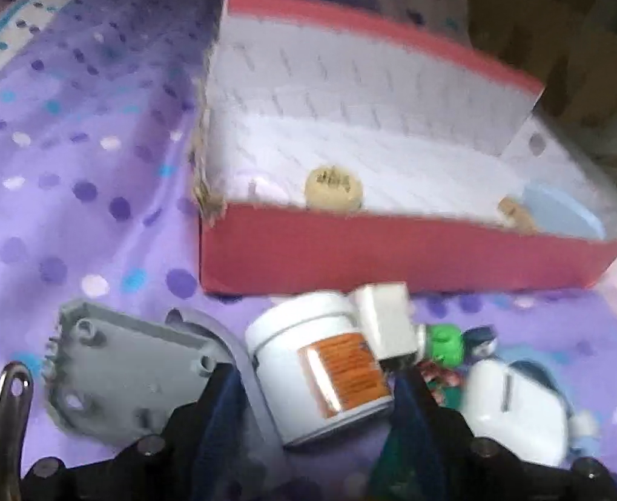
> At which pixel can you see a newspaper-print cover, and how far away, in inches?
Not visible
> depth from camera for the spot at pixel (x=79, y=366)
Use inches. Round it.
4 inches
